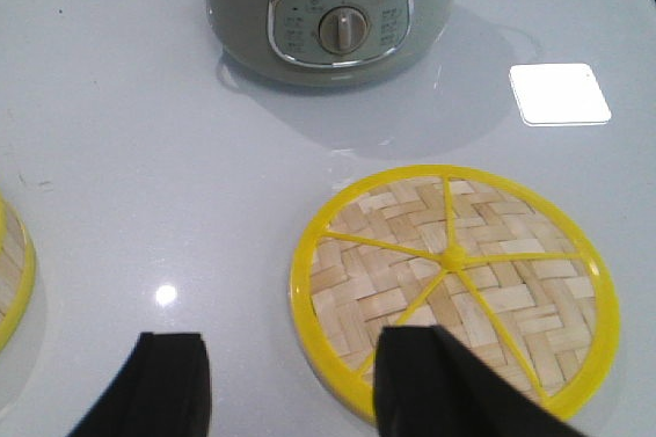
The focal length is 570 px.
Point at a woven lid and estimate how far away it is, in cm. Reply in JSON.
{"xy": [459, 282], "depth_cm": 37.9}
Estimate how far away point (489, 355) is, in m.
0.36
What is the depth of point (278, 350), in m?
0.40
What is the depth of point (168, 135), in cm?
53.2
